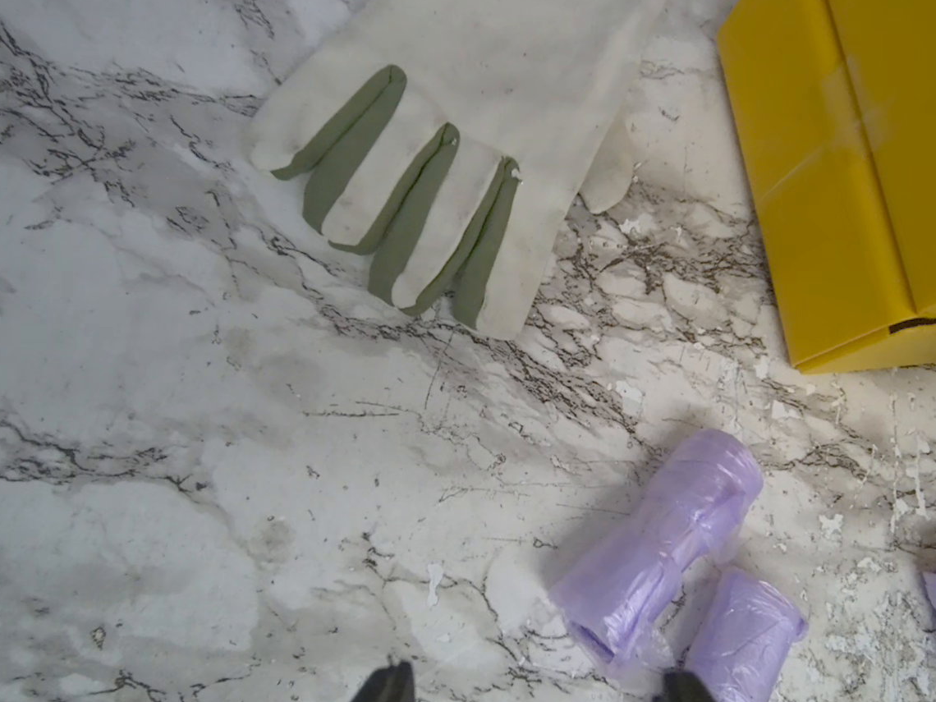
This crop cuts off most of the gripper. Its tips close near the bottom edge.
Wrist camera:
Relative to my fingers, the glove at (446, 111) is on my left.
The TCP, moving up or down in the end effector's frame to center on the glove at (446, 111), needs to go 7.6cm up.
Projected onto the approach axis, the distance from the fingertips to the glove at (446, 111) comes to 23.4cm.
